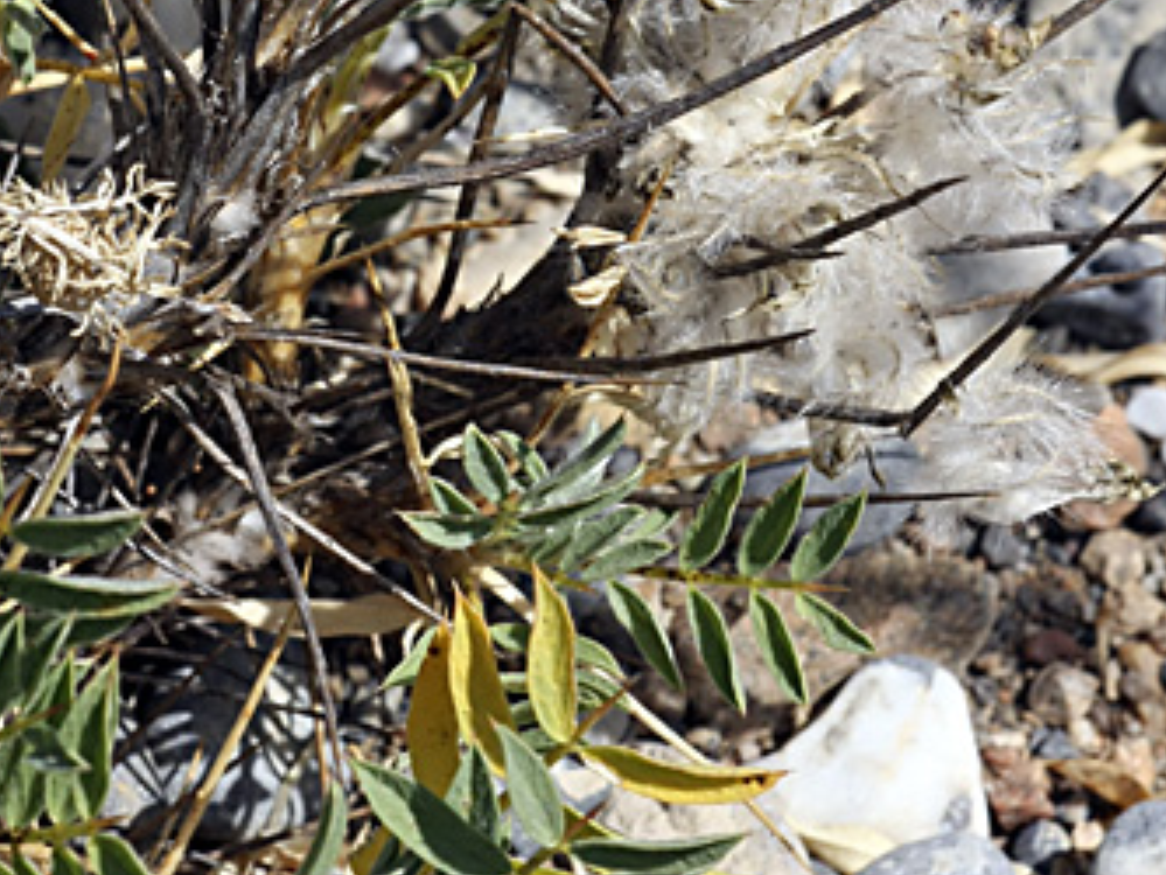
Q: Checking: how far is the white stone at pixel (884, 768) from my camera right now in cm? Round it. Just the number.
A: 59
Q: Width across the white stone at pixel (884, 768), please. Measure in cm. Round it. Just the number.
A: 3
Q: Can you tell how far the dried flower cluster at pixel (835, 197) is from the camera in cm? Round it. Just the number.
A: 52
